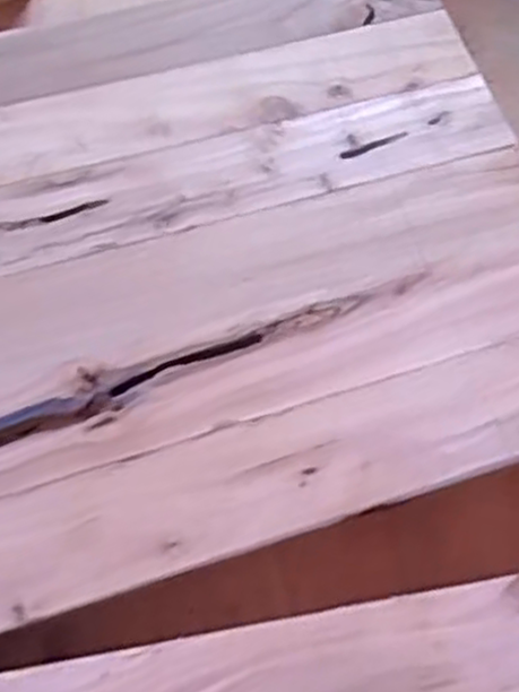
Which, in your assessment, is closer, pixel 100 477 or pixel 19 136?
pixel 100 477

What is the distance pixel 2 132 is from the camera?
498mm

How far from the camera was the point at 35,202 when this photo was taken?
0.48 metres

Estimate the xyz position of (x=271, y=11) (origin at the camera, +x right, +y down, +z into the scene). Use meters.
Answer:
(0.008, -0.224, 0.535)

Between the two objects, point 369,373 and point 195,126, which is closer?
point 369,373

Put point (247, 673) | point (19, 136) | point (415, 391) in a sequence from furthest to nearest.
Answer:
point (19, 136) → point (415, 391) → point (247, 673)

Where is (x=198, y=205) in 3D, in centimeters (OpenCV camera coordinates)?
(-3.6, -8.3, 48.5)

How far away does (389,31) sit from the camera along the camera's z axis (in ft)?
1.75

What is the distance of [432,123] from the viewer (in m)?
0.51

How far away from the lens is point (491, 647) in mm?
405

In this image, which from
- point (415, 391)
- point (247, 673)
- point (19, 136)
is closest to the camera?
point (247, 673)

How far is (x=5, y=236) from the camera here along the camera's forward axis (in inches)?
18.67

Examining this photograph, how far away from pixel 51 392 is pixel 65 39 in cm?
24.2

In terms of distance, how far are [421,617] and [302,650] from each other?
0.189ft

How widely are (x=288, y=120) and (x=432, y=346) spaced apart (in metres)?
0.17

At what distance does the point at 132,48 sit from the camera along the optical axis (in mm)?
528

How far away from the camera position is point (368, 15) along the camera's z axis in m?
0.54

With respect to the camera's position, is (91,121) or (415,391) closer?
(415,391)

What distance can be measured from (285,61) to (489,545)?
0.32m

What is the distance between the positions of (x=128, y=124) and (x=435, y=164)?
0.628ft

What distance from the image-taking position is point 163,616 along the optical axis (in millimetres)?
449

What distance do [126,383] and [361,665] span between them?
176 mm

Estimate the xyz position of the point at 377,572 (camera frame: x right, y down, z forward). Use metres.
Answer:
(0.063, 0.118, 0.462)
